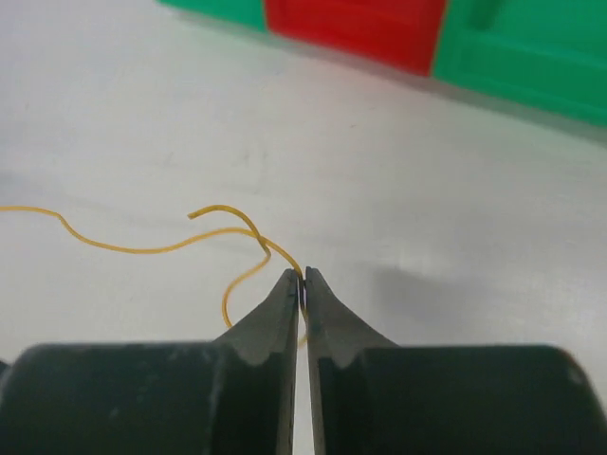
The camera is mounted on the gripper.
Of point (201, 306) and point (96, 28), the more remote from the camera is point (96, 28).
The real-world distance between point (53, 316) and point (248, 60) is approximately 11.9 in.
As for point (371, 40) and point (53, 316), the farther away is point (53, 316).
